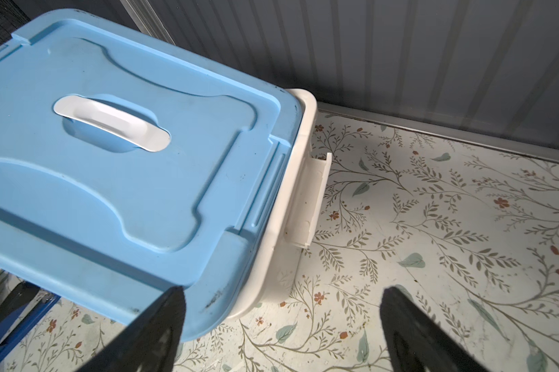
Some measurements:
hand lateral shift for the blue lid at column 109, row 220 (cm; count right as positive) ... -12.9
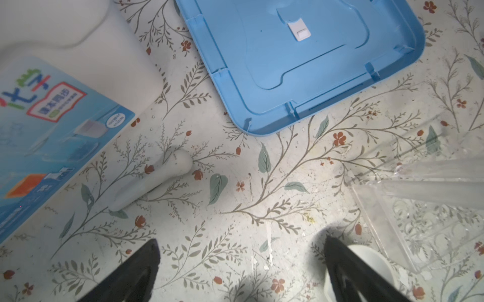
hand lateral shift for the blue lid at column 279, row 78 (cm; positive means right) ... +4.8
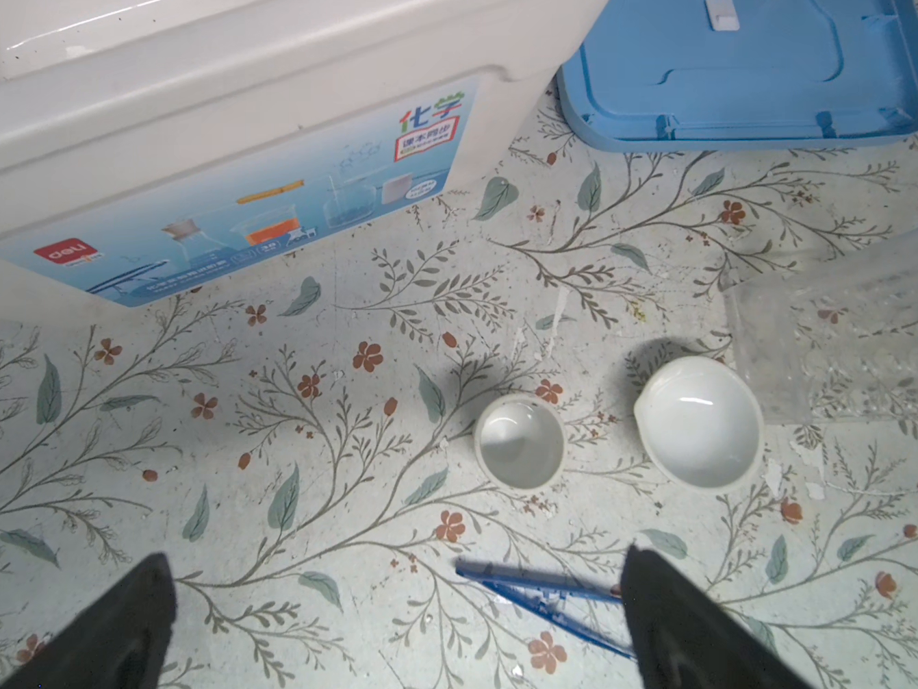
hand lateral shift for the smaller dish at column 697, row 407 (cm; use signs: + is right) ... +16.5
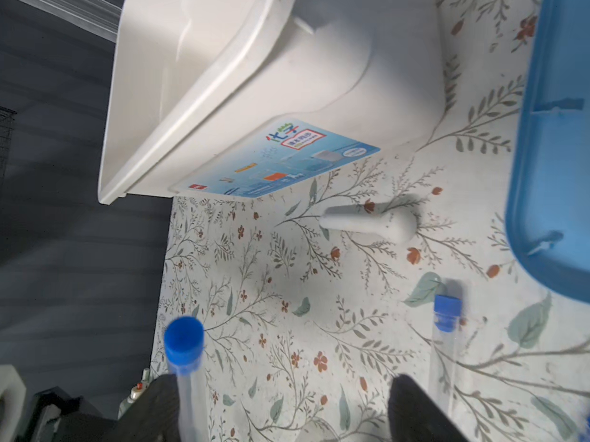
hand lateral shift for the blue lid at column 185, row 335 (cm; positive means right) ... -3.7
